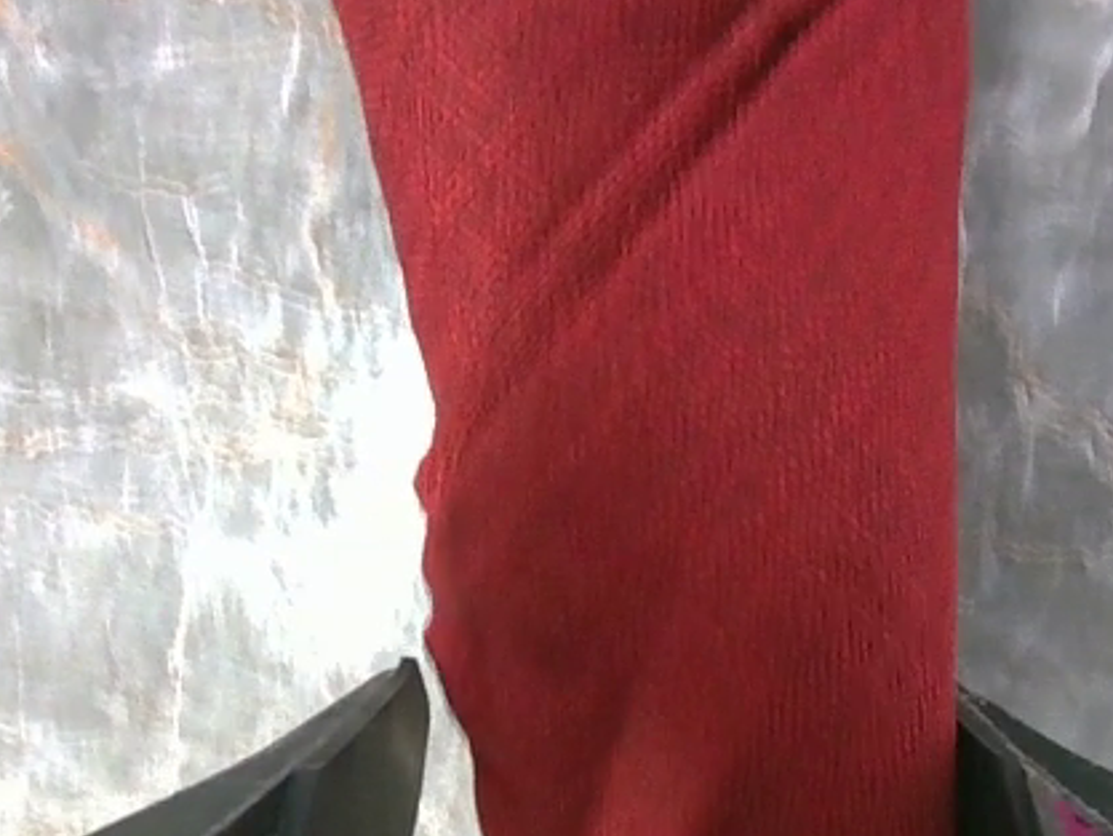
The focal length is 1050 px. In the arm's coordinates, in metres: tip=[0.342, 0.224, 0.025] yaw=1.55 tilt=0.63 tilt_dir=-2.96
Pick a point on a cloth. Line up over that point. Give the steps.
Cloth: pixel (665, 132)
Where the gripper would land: (662, 693)
Offset right in the image ≈ 0.005 m
Offset up in the image ≈ 0.072 m
Image right, in the arm's axes = (cos(yaw), sin(yaw)) = (cos(1.55), sin(1.55)) = (0.021, 1.000)
Image up, in the arm's axes = (-sin(yaw), cos(yaw)) = (-1.000, 0.021)
Move = offset right · image right + offset up · image up = 0.005 · (0.021, 1.000) + 0.072 · (-1.000, 0.021) = (-0.072, 0.007) m
Goal = tip + move = (0.342, 0.224) + (-0.072, 0.007) = (0.270, 0.231) m
Distance to move = √((-0.072)² + 0.007²) = 0.072 m
Lined up to begin with (within 0.02 m)? 0.072 ≥ 0.02, so no
